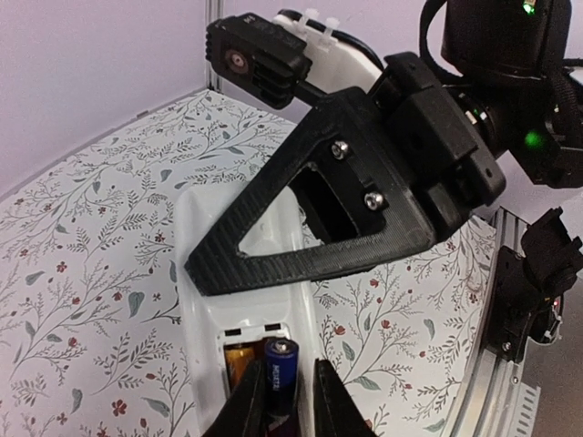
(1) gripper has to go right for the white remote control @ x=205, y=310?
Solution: no
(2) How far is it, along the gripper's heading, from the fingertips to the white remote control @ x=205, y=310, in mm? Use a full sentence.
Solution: The gripper's remaining advance to be level with the white remote control @ x=205, y=310 is 12 mm.
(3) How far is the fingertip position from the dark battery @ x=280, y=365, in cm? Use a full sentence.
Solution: Distance from the claw tips to the dark battery @ x=280, y=365 is estimated at 1.2 cm.
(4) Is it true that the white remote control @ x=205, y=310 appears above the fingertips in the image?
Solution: Yes.
